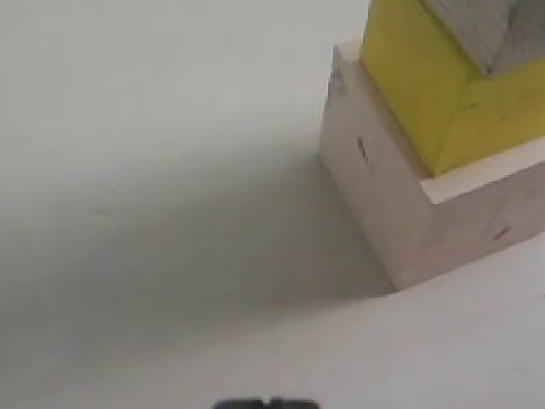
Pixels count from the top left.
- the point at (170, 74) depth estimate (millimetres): 451
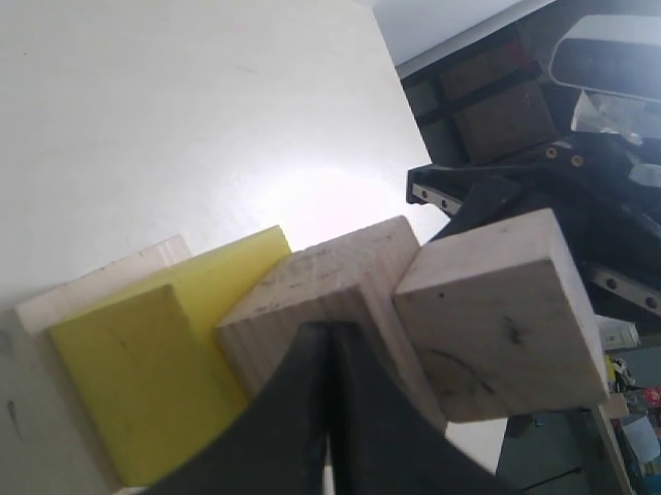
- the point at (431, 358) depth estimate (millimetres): 126
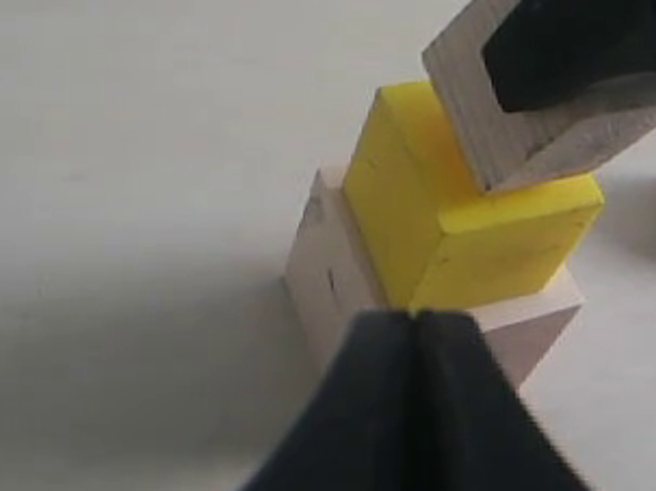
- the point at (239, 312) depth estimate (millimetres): 454
